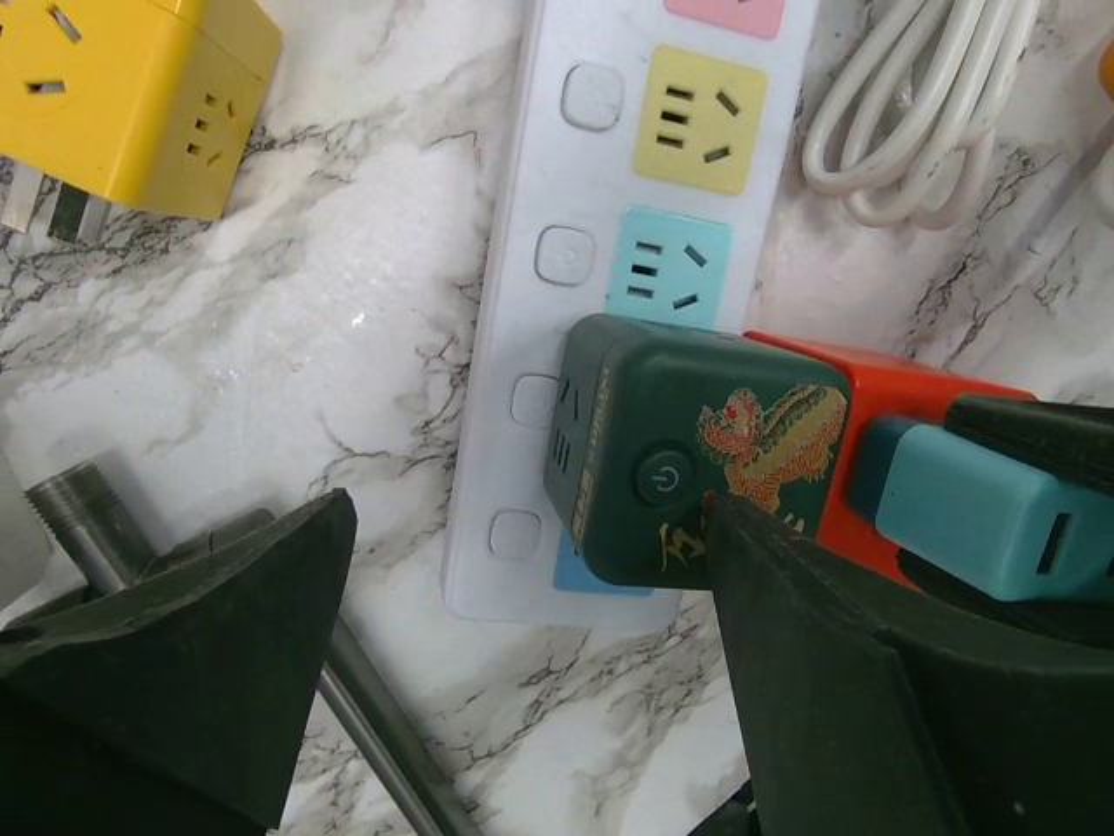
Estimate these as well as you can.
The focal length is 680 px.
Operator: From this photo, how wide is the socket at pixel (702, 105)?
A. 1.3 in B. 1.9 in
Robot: A
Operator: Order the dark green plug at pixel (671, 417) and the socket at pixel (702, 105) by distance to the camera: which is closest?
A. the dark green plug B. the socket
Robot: A
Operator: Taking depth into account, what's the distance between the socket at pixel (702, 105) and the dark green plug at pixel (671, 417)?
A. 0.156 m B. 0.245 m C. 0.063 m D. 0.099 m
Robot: D
